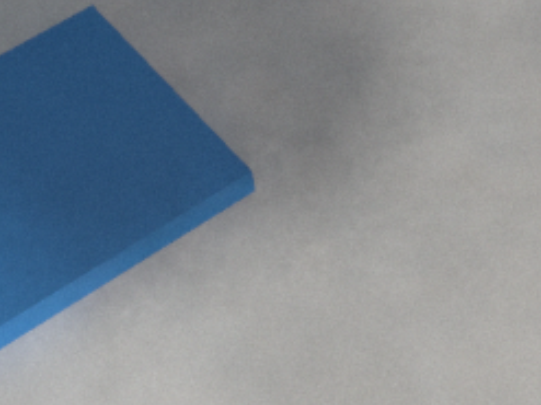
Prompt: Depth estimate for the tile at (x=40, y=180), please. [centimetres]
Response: 27.8 centimetres.

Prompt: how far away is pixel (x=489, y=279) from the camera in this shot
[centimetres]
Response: 25.4 centimetres.

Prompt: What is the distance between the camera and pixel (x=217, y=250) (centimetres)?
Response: 26.8 centimetres.

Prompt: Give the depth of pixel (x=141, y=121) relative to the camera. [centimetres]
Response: 28.8 centimetres.

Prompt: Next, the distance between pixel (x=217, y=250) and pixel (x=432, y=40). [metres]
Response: 0.100 metres.

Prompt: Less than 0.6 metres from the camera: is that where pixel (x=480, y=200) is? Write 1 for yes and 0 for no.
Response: 1

